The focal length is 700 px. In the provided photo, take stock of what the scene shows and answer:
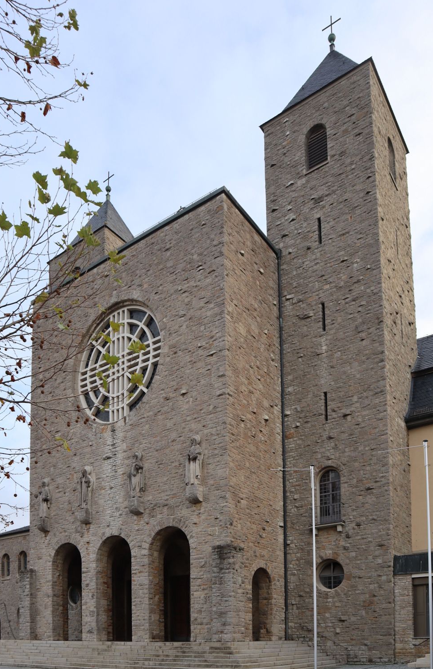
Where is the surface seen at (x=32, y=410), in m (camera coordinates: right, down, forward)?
(-6.73, 2.79, 25.54)

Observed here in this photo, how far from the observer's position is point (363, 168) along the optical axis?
75.2ft

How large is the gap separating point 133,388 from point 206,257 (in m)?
5.69

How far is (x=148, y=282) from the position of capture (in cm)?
2324

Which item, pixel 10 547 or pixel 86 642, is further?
pixel 10 547

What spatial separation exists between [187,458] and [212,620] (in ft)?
14.3

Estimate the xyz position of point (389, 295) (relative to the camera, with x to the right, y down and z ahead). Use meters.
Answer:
(5.43, -1.23, 21.93)

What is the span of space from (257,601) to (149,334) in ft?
29.2

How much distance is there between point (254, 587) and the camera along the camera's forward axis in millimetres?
20438

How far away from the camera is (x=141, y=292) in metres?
23.3

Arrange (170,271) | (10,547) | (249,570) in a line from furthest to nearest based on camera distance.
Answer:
(10,547) > (170,271) > (249,570)

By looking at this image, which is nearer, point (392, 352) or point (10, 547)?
point (392, 352)

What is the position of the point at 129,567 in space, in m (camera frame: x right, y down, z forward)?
(-2.93, 7.84, 23.42)

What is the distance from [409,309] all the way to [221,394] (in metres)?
8.23

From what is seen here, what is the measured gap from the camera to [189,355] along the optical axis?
21.1 meters

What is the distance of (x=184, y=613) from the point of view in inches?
869

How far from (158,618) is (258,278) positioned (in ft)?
35.5

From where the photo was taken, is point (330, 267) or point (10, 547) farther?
point (10, 547)

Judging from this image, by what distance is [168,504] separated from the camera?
66.1 feet

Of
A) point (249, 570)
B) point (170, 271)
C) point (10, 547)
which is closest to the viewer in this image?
point (249, 570)

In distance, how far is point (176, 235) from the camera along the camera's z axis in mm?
22867

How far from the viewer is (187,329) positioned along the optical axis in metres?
21.4

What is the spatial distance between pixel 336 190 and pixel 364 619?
43.7 feet
